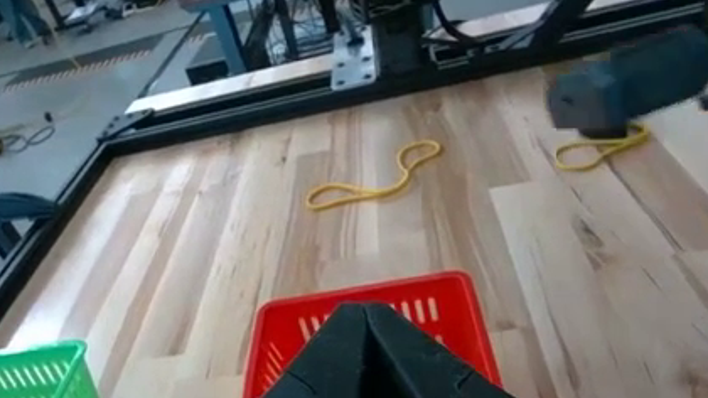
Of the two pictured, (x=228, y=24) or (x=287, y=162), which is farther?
(x=228, y=24)

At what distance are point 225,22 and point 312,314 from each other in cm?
150.8

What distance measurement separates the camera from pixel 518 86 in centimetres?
56.2

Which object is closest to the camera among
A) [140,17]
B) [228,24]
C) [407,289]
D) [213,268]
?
[407,289]

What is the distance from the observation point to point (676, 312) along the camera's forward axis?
0.989 ft

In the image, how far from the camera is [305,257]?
412 millimetres

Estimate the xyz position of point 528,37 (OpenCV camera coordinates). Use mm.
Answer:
(179, -165, 587)

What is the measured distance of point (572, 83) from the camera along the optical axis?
0.187m

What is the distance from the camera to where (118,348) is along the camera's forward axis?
0.371m

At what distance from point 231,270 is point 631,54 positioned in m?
0.320

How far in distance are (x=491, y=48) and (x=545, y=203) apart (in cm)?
25.8

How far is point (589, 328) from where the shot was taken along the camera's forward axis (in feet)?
1.000

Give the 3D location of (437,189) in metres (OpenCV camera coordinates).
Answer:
(0.066, -0.007, 0.447)

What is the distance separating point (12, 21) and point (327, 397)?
6153mm

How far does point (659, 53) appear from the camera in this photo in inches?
6.59

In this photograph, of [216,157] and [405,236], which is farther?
[216,157]

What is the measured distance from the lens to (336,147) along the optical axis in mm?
546

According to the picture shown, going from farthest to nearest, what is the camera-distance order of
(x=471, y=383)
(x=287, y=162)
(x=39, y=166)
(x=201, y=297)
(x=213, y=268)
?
(x=39, y=166)
(x=287, y=162)
(x=213, y=268)
(x=201, y=297)
(x=471, y=383)

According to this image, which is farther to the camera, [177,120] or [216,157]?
[177,120]

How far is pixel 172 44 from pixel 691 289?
463.7 cm

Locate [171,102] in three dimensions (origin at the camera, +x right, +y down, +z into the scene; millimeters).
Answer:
(-252, -133, 745)

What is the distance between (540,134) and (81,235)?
435 mm

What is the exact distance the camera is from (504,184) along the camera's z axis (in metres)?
0.433
